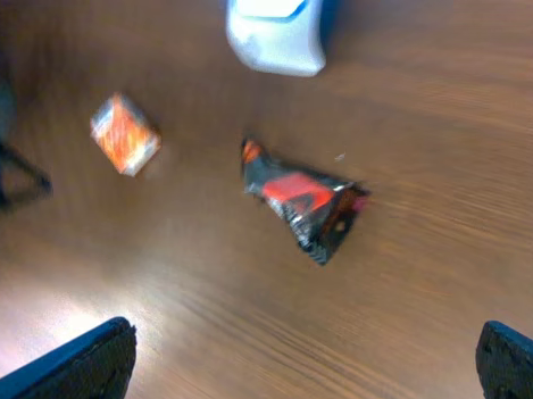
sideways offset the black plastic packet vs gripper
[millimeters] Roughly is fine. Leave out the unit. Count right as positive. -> +9
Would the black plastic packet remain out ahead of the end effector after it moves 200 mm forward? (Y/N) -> Y
